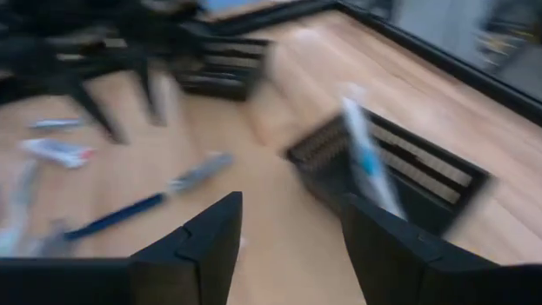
**Question:** What's the depth to the surface at (x=24, y=175) in metres? Number only.
**Answer:** 0.368

**Question:** how far is it the surface at (x=310, y=35) to the surface at (x=122, y=213)
Use metres. Number only.
**Answer:** 0.471

**Question:** how far away is the surface at (x=122, y=213) from the camera in this shot
Use metres. Number only.
**Answer:** 0.310

**Question:** Are the camera and the surface at (x=426, y=25) separated by more than 1 m?
**Answer:** yes

**Question:** camera to the surface at (x=310, y=35) distance pls
Use metres. Number only.
**Answer:** 0.572

**Question:** How far is it from the surface at (x=24, y=175) over to the surface at (x=505, y=16) in metres? Number only.
**Answer:** 3.006

